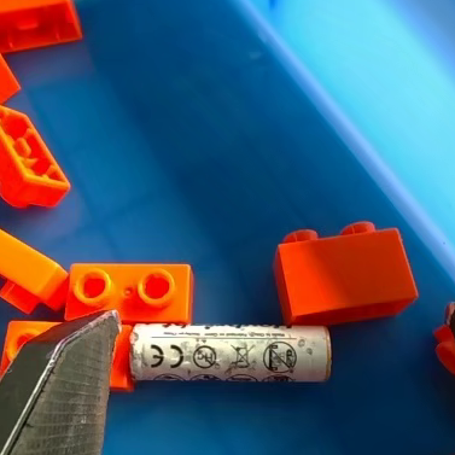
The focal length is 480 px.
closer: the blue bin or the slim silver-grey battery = the slim silver-grey battery
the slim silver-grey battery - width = 1.3 cm
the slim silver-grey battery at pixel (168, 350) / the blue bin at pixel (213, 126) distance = 7.2 cm
